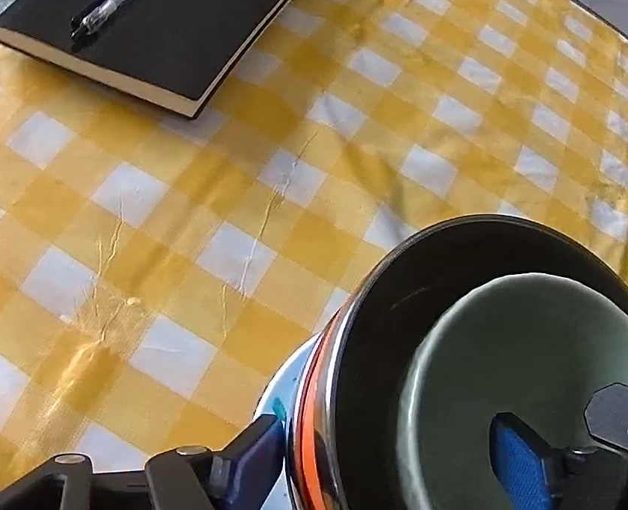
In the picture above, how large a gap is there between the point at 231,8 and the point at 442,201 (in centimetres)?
16.3

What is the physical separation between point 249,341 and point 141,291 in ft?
0.17

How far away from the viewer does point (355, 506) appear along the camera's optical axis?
0.11m

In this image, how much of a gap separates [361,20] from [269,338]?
9.20 inches

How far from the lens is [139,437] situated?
0.669 feet

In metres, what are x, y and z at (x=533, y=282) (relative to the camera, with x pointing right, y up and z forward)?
(0.058, -0.007, 0.140)

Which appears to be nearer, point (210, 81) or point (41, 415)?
point (41, 415)

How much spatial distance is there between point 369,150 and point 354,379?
0.20 metres

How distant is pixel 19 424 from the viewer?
0.633ft

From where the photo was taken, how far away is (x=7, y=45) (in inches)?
10.21

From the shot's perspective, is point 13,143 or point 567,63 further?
point 567,63

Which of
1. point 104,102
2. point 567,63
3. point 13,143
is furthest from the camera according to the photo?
point 567,63

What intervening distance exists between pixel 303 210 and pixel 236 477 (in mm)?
182

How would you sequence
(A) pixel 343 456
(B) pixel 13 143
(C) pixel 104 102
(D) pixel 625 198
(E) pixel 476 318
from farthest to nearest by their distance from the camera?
(D) pixel 625 198 → (C) pixel 104 102 → (B) pixel 13 143 → (E) pixel 476 318 → (A) pixel 343 456

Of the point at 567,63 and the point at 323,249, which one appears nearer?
the point at 323,249

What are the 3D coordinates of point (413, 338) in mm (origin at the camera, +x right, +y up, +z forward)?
(23, -20, 129)

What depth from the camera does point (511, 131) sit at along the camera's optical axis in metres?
0.34

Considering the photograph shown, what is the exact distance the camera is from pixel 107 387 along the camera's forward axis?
21.0cm

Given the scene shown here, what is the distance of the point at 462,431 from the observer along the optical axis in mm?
126

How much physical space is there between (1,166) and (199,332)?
0.429ft

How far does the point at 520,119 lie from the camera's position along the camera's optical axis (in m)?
0.35

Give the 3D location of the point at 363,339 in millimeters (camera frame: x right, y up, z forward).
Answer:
(11, -19, 123)

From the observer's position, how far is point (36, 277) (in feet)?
0.73
